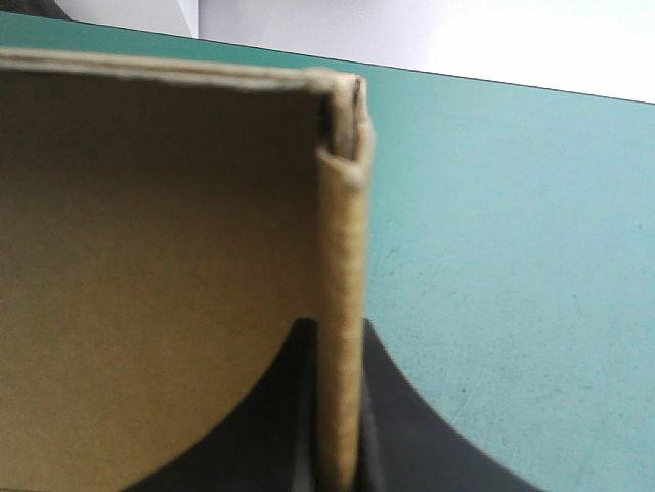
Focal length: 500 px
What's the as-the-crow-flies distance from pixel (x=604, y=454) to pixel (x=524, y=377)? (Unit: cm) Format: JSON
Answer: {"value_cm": 6.8}
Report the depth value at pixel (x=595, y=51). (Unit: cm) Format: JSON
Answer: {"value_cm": 82.9}
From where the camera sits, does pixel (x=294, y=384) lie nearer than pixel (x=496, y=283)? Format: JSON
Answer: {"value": true}
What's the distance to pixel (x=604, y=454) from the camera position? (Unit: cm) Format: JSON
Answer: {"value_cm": 34.8}
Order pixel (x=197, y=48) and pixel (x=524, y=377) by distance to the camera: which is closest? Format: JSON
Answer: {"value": "pixel (x=524, y=377)"}
